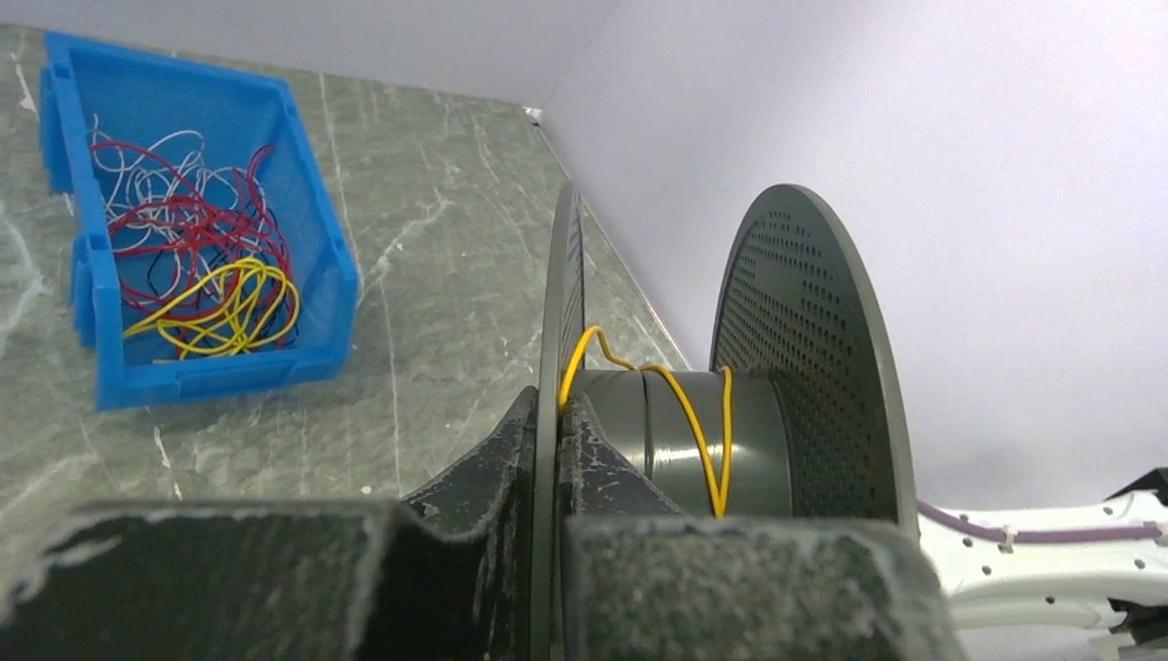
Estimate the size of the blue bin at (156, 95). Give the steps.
Actual span ≈ 25.2 cm
Edges: (171, 58), (233, 394)
Span in pixels = √((233 - 171)² + (394 - 58)²) = 342 px
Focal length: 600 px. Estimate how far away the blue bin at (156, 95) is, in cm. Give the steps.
Depth = focal length · actual span / span in pixels = 600 · 25.2 / 342 = 44.2 cm
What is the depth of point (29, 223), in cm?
42.2
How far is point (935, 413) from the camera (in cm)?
68.8
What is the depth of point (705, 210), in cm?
82.9
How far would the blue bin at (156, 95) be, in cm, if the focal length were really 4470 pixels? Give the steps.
Depth = focal length · actual span / span in pixels = 4470 · 25.2 / 342 = 329.4 cm
